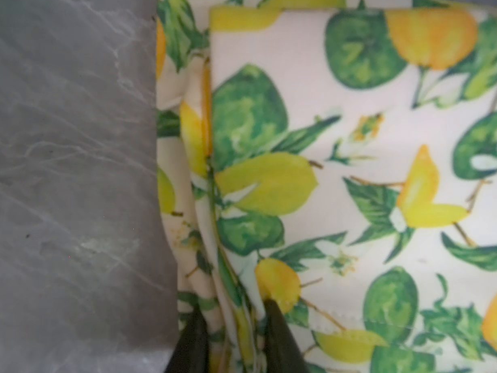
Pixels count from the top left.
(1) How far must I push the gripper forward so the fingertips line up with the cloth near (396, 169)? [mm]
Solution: Roughly 9 mm.
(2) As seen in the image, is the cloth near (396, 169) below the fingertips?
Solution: No.
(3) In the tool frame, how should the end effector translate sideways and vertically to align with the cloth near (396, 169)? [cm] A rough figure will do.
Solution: Right 5 cm, up 5 cm.
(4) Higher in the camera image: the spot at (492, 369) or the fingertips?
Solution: The fingertips.
